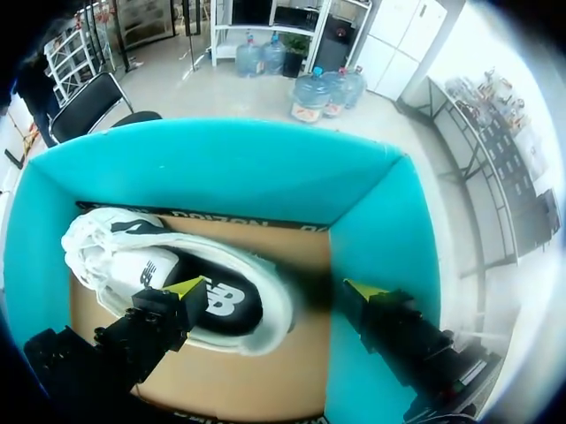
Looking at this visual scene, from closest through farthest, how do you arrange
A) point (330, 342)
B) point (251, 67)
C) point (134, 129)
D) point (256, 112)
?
1. point (134, 129)
2. point (330, 342)
3. point (256, 112)
4. point (251, 67)

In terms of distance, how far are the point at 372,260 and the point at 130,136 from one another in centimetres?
19.4

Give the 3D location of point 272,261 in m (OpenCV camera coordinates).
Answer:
(-0.004, 0.052, 0.205)

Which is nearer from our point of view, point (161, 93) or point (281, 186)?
point (281, 186)

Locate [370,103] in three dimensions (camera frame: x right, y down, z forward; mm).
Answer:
(1128, -1324, 1740)

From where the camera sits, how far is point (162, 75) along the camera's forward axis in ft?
5.163

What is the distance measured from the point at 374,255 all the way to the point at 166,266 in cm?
16.2

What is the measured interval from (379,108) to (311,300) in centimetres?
240.7

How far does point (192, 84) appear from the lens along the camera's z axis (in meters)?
1.489

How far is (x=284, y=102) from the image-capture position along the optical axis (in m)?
1.468

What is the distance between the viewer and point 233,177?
5.11 inches

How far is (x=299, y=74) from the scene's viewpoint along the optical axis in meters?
1.730

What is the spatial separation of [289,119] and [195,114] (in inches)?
31.28

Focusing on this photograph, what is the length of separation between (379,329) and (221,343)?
9.7cm

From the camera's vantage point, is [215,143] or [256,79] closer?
[215,143]

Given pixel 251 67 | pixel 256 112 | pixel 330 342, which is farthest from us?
pixel 251 67

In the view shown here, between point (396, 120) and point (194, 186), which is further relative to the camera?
point (396, 120)

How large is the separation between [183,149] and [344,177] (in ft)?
0.360

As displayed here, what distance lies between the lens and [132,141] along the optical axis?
87 millimetres

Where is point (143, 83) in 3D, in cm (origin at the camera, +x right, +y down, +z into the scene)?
(-173.6, -171.0, 150.5)

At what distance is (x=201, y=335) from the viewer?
0.342 feet

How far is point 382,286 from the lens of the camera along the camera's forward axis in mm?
114

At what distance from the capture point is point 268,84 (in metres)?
1.570
